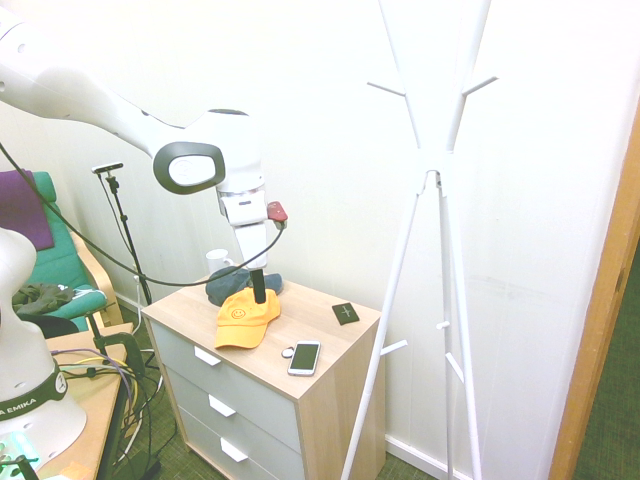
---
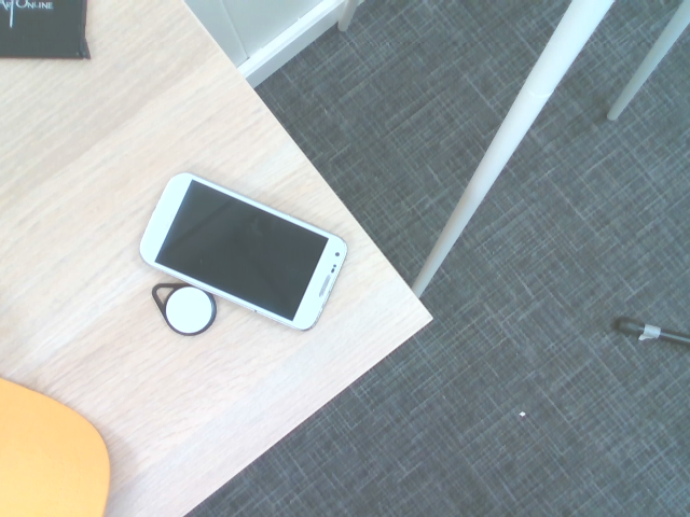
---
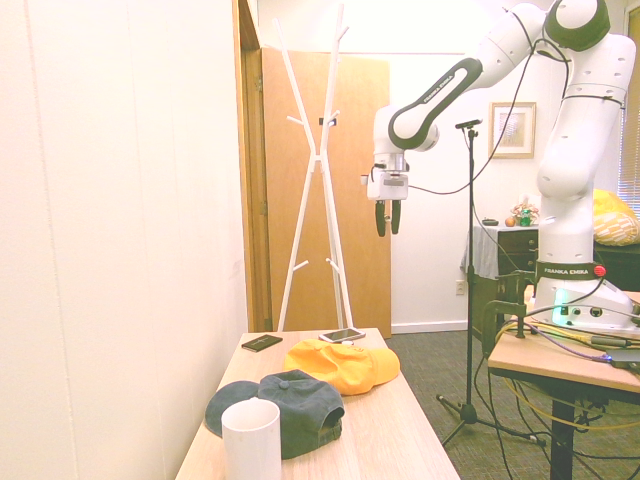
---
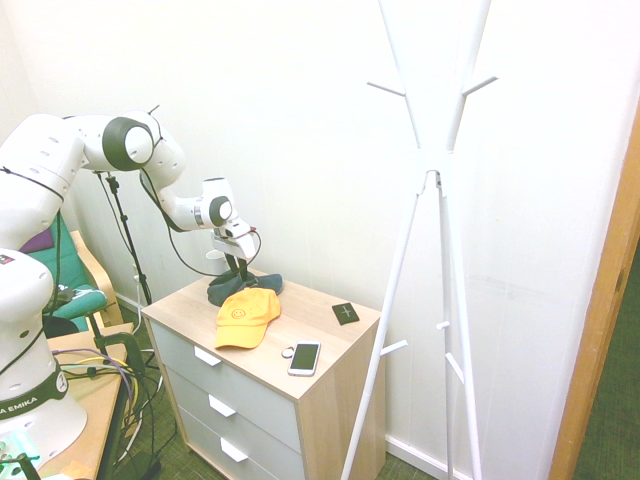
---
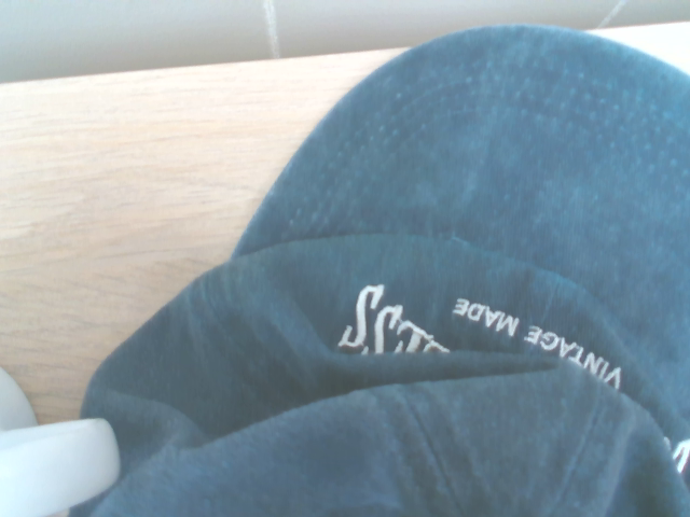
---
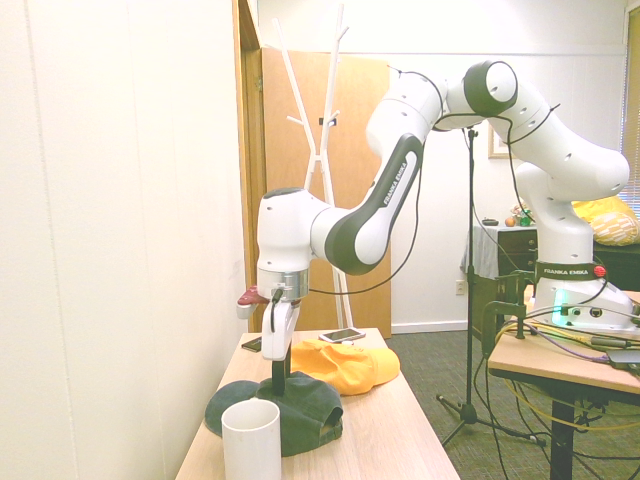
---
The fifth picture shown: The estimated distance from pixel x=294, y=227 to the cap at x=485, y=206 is 2.1 in.
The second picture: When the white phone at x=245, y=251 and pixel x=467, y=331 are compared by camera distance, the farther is pixel x=467, y=331.
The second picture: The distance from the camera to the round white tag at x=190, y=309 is 16.6 in.
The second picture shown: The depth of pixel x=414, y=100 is 45.4 in.
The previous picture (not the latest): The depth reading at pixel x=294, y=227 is 7.2 in.
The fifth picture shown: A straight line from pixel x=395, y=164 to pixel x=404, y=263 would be 1.2 in long.
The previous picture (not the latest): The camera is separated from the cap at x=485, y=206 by 7.2 in.
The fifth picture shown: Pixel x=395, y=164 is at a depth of 7.3 in.
